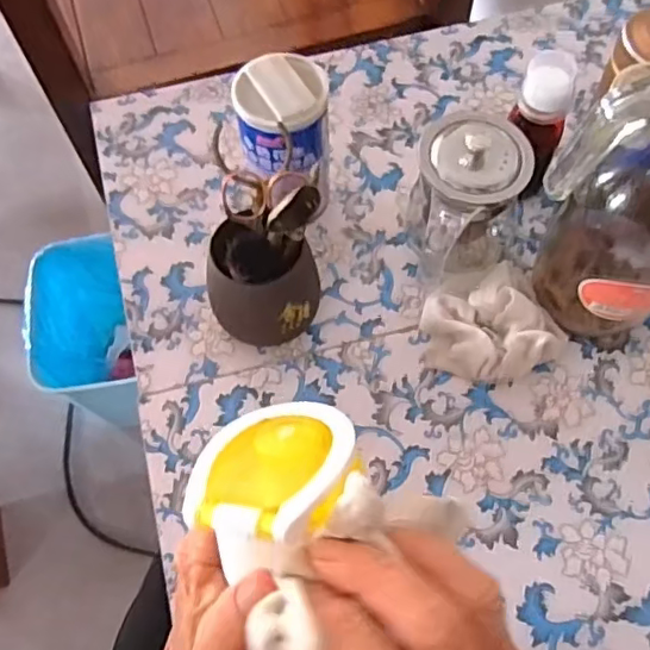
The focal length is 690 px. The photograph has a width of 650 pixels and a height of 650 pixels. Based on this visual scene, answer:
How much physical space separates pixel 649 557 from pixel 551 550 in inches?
2.43

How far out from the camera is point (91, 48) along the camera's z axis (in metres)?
0.86

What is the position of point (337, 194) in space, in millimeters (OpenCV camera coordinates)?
(10, -109, 577)

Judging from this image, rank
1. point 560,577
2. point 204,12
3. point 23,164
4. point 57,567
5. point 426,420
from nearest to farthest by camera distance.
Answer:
1. point 560,577
2. point 426,420
3. point 204,12
4. point 57,567
5. point 23,164

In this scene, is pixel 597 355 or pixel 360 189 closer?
pixel 597 355

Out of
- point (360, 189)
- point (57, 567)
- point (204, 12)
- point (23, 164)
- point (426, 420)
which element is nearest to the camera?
point (426, 420)

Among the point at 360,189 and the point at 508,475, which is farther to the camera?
the point at 360,189

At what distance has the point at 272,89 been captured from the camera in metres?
0.47

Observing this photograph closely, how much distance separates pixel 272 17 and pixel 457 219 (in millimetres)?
530

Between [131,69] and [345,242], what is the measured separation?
44.2 cm

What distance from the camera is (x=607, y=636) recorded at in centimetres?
42.7

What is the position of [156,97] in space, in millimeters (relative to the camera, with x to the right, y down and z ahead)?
(-153, -207, 628)

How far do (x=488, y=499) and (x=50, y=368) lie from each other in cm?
65.2

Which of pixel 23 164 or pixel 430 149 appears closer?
pixel 430 149

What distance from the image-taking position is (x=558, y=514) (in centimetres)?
46.0

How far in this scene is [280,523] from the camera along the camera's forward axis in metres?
0.23

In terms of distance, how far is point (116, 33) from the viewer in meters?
0.87

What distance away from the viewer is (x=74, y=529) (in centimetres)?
97.9

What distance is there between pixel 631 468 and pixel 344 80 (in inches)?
16.07

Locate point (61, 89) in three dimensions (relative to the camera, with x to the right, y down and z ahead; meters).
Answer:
(-0.287, -0.256, 0.752)

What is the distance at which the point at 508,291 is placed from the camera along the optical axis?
1.585 feet

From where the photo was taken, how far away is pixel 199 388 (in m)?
0.51

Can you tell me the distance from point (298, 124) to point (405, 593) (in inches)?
12.96
